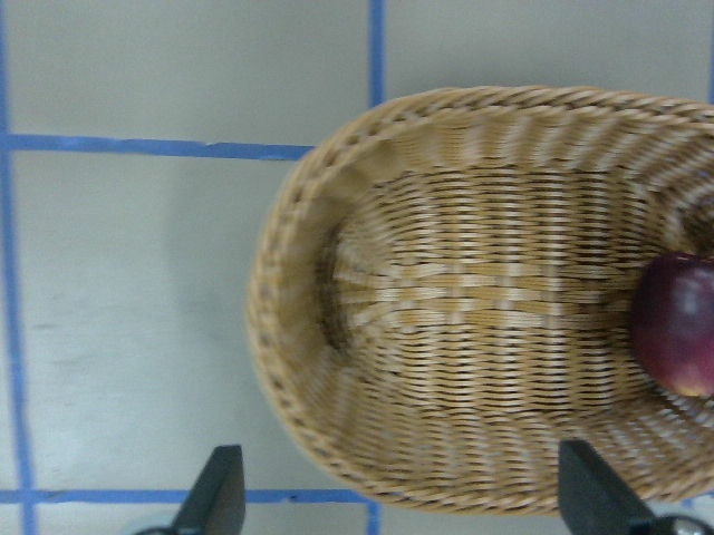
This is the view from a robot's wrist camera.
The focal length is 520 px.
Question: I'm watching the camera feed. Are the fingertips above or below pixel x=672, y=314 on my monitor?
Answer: below

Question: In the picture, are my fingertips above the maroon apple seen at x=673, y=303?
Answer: no

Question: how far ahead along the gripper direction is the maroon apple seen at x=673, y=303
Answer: 15.2 cm

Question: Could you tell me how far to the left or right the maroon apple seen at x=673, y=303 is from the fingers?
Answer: right 17.3 cm

